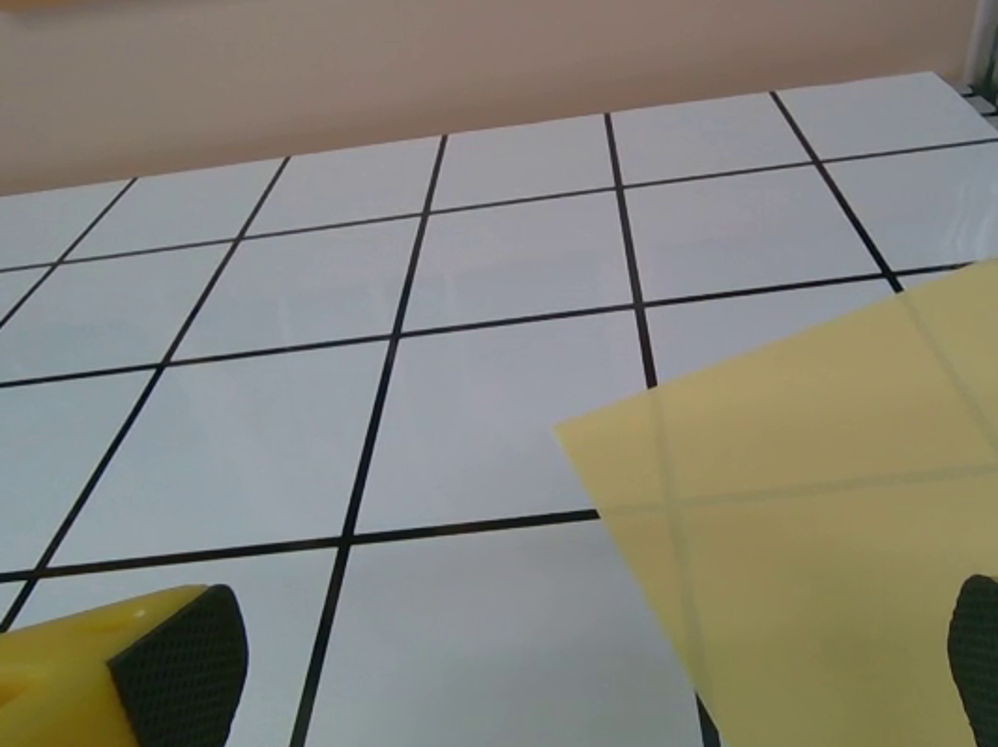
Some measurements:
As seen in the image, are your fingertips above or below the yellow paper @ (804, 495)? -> Below.
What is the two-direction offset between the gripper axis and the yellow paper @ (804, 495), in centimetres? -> Right by 6.3 cm / down by 6.4 cm.
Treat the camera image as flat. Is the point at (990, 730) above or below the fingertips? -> Below.
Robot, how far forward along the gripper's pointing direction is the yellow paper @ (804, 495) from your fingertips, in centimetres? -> 10.9 cm.
